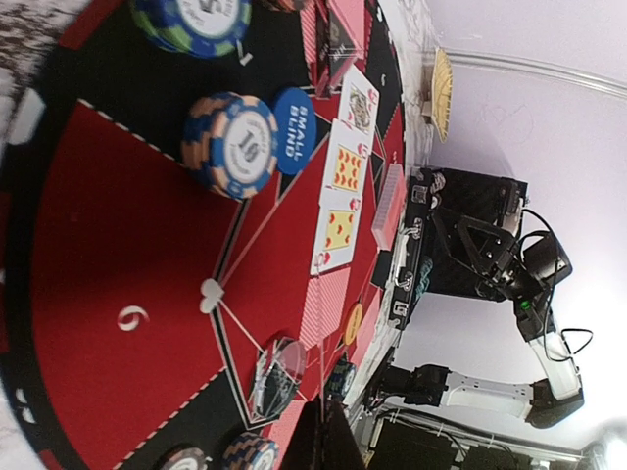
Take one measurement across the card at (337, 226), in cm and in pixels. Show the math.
Actual size: about 6.3 cm
Edge pixels: (331, 268), (342, 192)
Apparent size = sqrt((342 - 331)^2 + (268 - 192)^2) = 77 px
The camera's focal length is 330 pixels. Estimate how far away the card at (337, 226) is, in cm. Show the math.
Distance = focal length * actual size / apparent size = 330 * 6.3 / 77 = 27.0 cm
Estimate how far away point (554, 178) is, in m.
0.660
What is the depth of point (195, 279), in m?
0.133
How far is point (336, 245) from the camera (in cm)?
27.0
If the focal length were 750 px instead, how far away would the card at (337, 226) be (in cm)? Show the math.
Distance = focal length * actual size / apparent size = 750 * 6.3 / 77 = 61.4 cm
